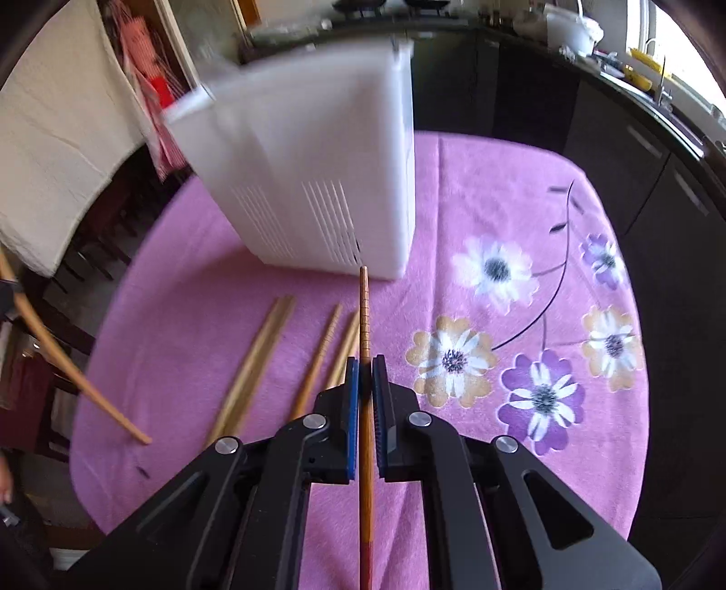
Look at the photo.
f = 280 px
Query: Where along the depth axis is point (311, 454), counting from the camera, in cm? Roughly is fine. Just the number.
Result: 7
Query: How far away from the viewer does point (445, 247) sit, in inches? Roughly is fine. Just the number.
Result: 9
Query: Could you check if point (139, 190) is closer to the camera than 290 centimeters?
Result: yep
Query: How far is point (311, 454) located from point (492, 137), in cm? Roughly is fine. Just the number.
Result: 177
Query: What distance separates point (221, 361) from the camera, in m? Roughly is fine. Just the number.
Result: 0.20
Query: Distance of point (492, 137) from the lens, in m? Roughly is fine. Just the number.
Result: 1.31
